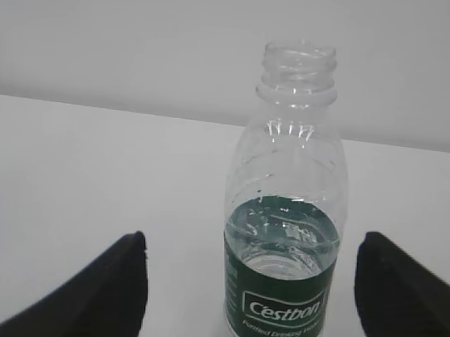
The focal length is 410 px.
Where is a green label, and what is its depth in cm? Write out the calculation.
Location: (276, 315)
Endpoints: (225, 291), (325, 312)
Size in the image = √((325 − 225)² + (312 − 291)²) = 102 px
Real size ≈ 5.2 cm
Distance from the camera = focal length × real size ÷ size in the image = 410 × 5.2 ÷ 102 = 20.9 cm
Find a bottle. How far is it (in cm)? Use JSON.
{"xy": [286, 206], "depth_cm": 17.2}
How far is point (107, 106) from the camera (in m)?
0.516
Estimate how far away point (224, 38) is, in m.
0.429
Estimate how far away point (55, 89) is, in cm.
51.7
